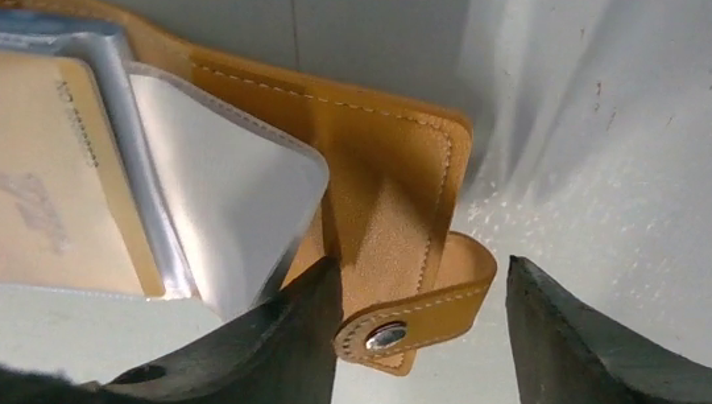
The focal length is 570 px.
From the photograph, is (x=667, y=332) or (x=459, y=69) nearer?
(x=459, y=69)

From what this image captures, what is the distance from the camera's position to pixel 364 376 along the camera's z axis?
0.753 feet

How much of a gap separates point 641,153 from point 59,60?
0.129m

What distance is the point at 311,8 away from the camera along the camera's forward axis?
0.119 metres

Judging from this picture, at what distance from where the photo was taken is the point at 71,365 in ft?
0.849

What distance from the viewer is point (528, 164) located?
0.138 meters

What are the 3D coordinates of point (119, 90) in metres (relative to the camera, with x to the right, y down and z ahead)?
(-0.050, -0.024, 0.127)

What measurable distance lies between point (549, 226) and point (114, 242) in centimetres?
11.9

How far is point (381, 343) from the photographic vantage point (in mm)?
137

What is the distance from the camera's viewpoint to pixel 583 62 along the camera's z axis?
4.57 inches

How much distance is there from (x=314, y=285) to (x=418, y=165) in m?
0.035

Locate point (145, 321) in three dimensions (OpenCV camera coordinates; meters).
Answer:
(-0.078, 0.045, 0.223)

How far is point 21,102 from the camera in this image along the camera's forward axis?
13.1 cm

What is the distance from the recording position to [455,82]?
0.125 meters

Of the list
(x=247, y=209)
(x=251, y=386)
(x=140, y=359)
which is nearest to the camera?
(x=251, y=386)

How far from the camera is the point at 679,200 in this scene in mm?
138

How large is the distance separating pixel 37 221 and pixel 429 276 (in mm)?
105

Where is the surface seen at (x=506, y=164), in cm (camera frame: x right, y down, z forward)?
(3.8, -0.9, 13.9)

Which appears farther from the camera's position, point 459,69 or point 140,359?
point 140,359

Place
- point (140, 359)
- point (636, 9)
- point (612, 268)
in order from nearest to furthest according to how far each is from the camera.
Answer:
point (636, 9)
point (612, 268)
point (140, 359)

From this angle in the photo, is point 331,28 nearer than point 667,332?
Yes

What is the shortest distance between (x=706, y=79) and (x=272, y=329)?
0.335 feet

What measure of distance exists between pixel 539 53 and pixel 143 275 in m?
0.126
